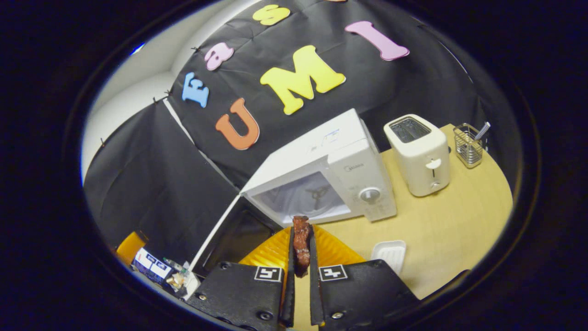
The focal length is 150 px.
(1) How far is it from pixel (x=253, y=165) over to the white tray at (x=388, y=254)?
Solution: 35.9 inches
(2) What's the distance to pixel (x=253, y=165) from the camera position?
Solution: 37.6 inches
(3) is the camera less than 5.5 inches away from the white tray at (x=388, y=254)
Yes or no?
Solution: no
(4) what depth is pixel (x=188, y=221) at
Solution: 32.9 inches
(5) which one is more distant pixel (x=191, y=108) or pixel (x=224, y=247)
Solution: pixel (x=191, y=108)
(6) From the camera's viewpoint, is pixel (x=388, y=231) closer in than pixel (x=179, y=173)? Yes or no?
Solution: yes
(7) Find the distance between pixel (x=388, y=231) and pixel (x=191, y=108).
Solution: 53.7 inches
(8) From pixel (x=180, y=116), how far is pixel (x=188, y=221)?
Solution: 39.0 inches
